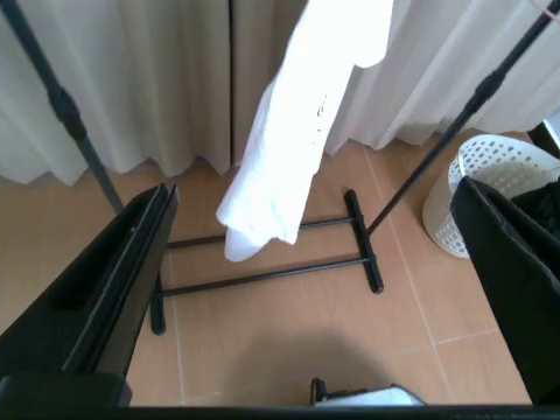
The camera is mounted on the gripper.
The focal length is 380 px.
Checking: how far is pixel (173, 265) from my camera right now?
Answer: About 4.3 feet
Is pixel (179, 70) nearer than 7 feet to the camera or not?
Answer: Yep
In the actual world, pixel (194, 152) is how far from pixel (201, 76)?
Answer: About 1.3 feet
